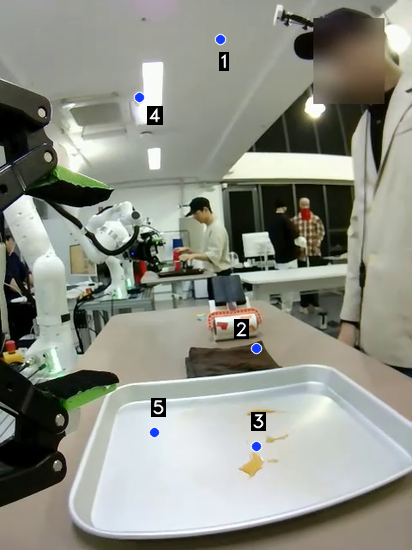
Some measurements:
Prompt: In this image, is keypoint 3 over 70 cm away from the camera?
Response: no

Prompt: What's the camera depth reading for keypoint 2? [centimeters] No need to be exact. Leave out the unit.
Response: 64

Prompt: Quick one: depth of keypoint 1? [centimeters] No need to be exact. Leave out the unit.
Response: 190

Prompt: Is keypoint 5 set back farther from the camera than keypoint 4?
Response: no

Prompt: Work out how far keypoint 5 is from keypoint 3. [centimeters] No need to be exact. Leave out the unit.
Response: 13

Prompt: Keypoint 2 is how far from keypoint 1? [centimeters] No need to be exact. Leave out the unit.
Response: 232

